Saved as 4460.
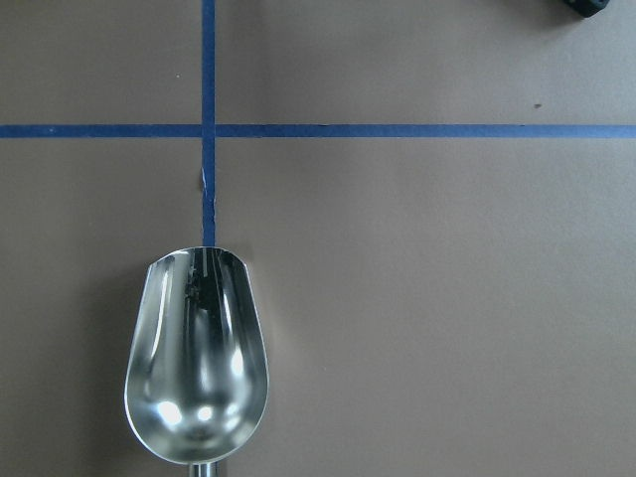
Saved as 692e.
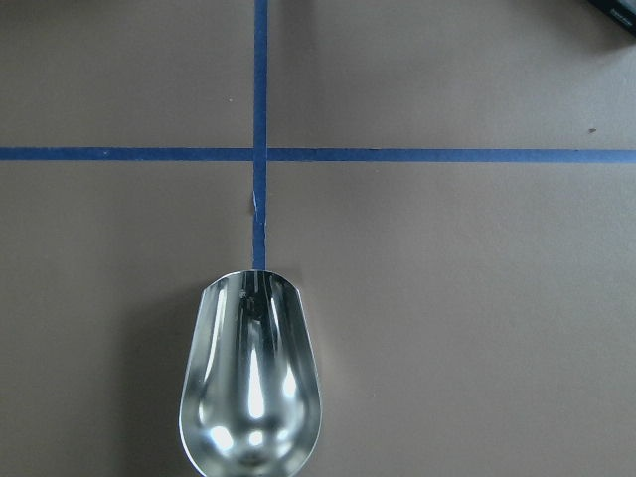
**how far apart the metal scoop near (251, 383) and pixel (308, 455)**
About 6.3 cm

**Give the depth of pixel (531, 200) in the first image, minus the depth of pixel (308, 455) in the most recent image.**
5.0 cm

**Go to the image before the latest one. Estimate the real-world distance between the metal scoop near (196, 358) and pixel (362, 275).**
About 13.8 cm

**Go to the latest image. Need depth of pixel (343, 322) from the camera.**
About 35.7 cm

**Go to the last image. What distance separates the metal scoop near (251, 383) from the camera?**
About 33.1 cm

